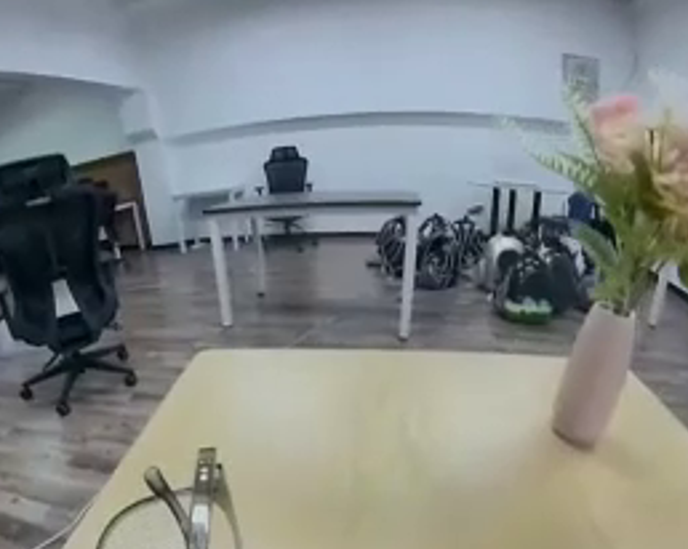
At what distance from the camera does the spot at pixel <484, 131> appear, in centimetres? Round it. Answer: Looks like 504 cm.
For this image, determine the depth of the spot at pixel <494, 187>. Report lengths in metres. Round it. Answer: Roughly 4.57 m from the viewpoint.
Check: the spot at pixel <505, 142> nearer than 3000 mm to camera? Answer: No.
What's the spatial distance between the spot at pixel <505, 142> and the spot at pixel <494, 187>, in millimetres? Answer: About 847 mm, straight-line.
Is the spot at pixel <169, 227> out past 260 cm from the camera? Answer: Yes.
